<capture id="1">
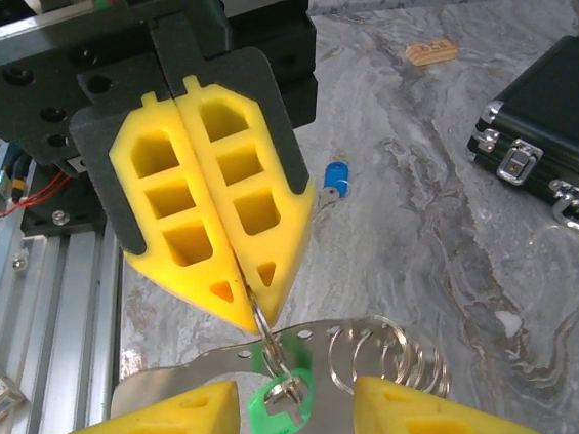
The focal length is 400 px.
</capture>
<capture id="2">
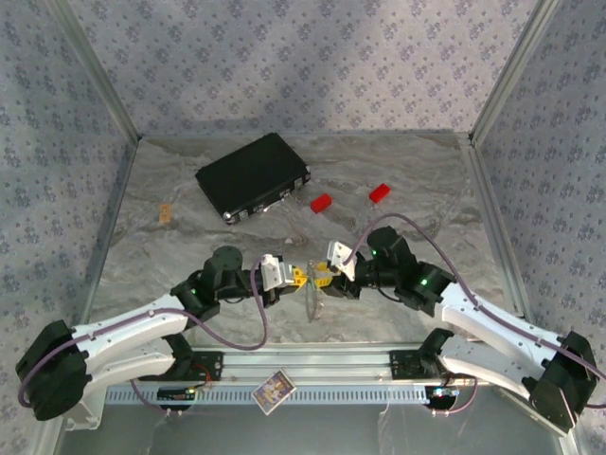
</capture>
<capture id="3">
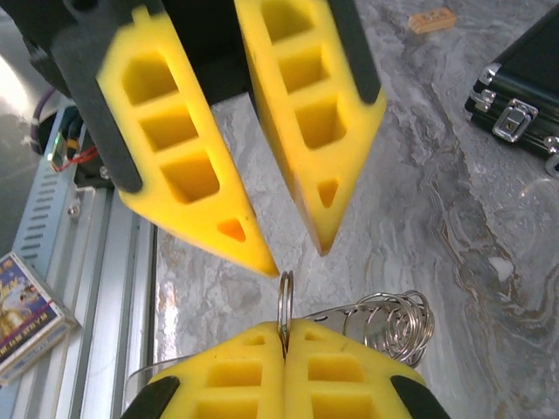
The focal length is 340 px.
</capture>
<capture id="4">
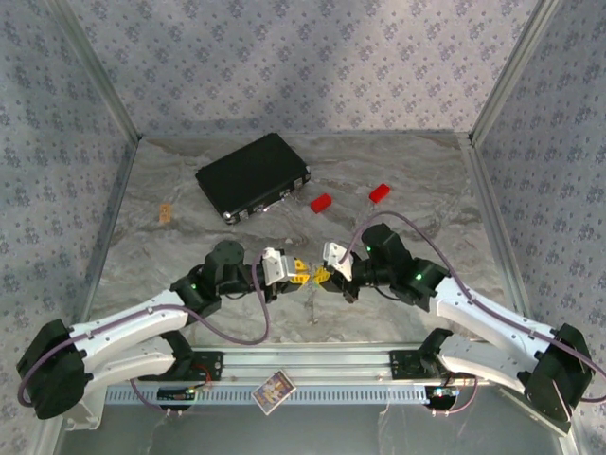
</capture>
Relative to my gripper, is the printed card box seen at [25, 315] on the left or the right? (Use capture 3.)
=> Confirmed: left.
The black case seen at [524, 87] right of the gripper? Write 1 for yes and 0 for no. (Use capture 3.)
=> 1
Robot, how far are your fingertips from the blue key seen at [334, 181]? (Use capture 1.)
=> 31.2 cm.
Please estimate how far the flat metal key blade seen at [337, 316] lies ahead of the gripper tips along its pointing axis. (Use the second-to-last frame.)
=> 12.8 cm along the approach axis.
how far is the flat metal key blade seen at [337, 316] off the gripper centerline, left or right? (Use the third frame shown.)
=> Close to 4.2 cm right.
